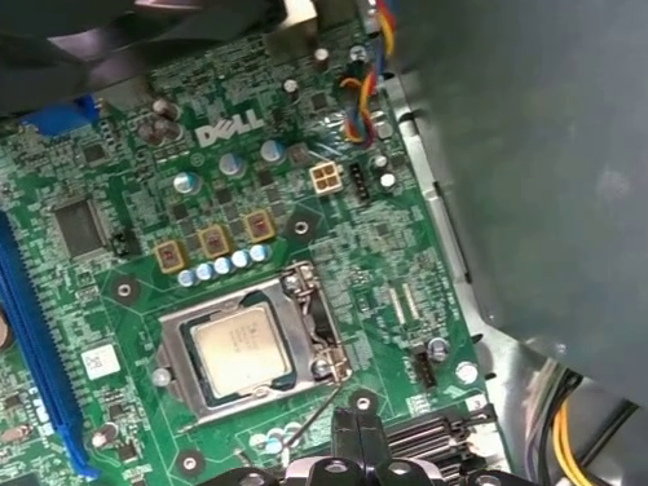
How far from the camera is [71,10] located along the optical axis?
0.375 feet

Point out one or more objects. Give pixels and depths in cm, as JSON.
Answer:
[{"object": "cpu", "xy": [241, 345], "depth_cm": 19.9}]

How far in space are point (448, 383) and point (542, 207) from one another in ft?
0.348

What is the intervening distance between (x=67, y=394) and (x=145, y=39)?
13.9 centimetres

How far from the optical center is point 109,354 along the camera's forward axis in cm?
20.6

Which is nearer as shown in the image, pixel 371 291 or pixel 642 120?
pixel 642 120

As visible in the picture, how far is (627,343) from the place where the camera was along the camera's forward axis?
0.099 meters

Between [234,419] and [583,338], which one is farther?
[234,419]

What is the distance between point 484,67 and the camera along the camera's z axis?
127 millimetres

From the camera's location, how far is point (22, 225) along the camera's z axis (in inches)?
8.13

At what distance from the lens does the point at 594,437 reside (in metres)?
0.213

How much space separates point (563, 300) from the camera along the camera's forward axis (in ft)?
0.410

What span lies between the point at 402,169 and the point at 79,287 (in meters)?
0.138

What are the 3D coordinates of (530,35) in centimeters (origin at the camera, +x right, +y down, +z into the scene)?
(4.0, -4.0, 9.9)

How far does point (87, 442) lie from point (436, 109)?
0.188 metres

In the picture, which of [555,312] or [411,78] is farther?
[411,78]

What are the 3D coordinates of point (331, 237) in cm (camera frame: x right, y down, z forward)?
(0.3, -0.2, 20.4)

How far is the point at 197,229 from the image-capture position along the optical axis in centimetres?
20.5
